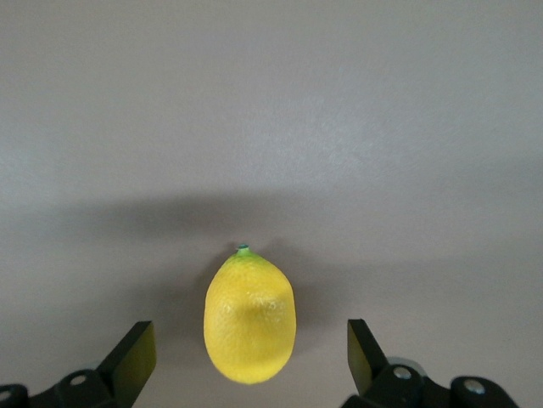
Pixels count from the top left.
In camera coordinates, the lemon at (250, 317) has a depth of 19.7 centimeters.
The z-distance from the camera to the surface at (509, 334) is 25.8 centimeters.
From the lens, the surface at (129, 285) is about 24.7 centimeters away.
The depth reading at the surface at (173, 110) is 23.4 centimeters.
